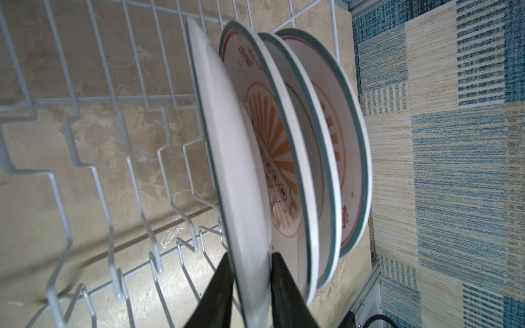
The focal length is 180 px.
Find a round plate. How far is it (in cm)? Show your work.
Pixel: (336, 94)
Edges: (307, 32), (364, 229)
Apparent span = sqrt((364 - 307)^2 + (229 - 32)^2) = 205 px
Real span: about 11.6 cm
Depth = focal length * real span / apparent span = 180 * 11.6 / 205 = 10.2 cm
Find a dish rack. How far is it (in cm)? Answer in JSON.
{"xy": [68, 301], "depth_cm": 16.1}
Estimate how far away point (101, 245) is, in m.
0.17
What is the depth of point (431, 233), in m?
0.49
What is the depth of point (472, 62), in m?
0.38
